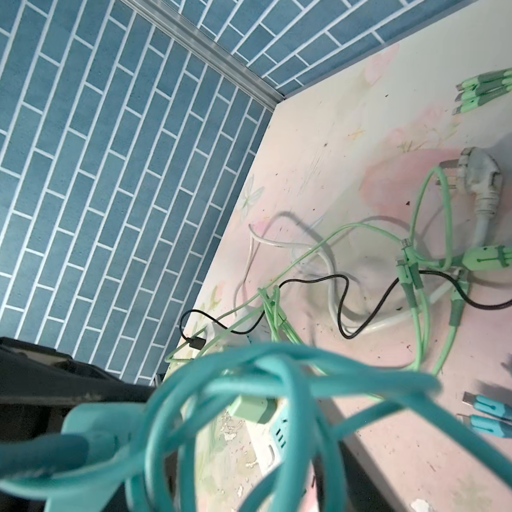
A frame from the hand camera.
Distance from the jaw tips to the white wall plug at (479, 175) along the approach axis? About 15.1 centimetres.
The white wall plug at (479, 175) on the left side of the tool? No.
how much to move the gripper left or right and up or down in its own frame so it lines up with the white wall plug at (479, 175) Right 17.6 centimetres / up 5.0 centimetres.
